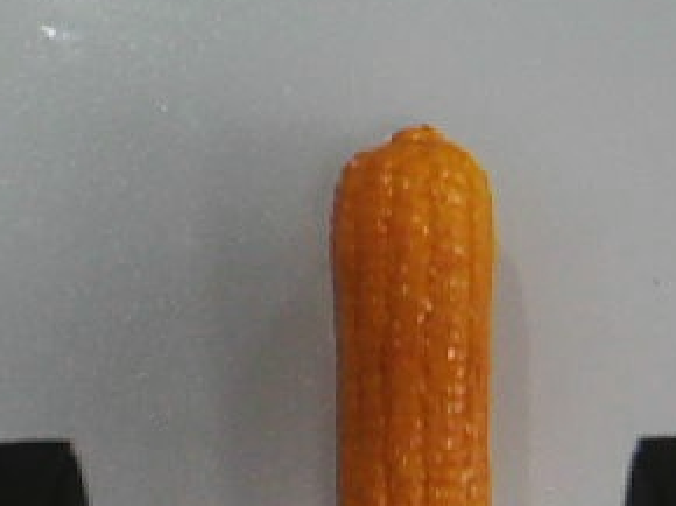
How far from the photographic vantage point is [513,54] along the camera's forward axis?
349 mm

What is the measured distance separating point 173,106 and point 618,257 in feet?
0.459

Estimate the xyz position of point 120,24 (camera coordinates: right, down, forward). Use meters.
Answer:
(-0.068, -0.071, 0.354)

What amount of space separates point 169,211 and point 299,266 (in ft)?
0.140

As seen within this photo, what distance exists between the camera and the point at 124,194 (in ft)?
1.119

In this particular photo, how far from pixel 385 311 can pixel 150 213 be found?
0.089 meters

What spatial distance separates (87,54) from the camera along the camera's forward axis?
1.154ft

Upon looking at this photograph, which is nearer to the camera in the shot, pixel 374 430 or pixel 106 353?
pixel 374 430

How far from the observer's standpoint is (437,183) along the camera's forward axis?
0.294 metres

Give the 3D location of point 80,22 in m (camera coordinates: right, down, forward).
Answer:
(-0.080, -0.072, 0.354)

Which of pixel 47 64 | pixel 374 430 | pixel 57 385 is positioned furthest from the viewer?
pixel 47 64

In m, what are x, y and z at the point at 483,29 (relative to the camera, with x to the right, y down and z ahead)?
(0.045, -0.069, 0.351)

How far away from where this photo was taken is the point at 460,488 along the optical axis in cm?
28.3

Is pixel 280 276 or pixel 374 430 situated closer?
pixel 374 430

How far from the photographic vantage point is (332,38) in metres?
0.352

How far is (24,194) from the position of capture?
341mm

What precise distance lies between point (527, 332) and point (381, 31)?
0.102 meters

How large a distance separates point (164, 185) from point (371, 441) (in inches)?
4.19

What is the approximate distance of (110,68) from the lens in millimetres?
350

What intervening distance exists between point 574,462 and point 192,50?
6.55 inches

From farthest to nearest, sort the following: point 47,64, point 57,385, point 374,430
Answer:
point 47,64 > point 57,385 > point 374,430

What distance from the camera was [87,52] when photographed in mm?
352

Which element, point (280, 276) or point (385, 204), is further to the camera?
point (280, 276)
